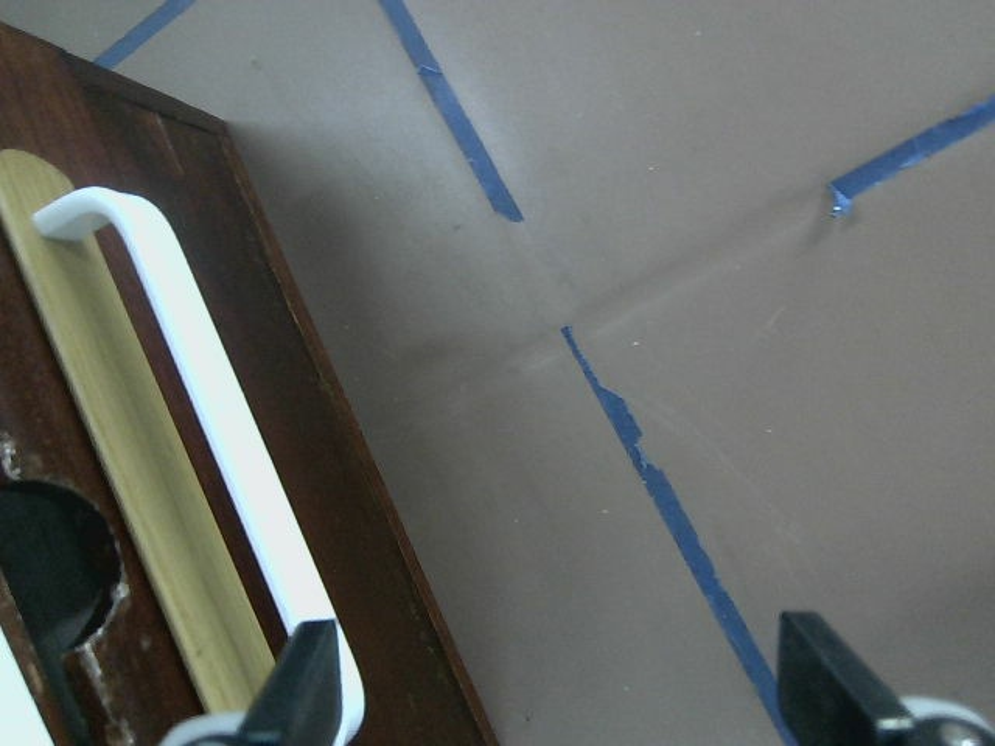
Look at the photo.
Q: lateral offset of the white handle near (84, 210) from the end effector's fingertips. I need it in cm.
Left 12.4 centimetres
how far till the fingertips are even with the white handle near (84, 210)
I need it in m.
Roughly 0.045 metres
